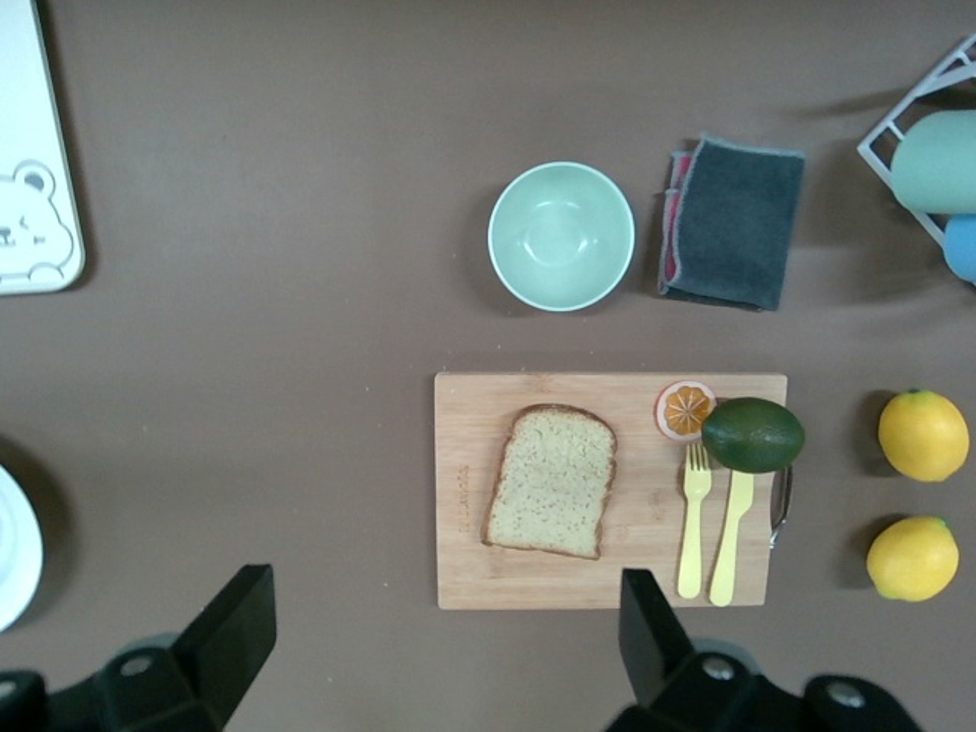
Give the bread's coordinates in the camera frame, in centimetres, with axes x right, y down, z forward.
(6.1, 9.3, 54.8)
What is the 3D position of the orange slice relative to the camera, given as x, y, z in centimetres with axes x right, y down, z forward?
(18.2, 3.2, 55.1)
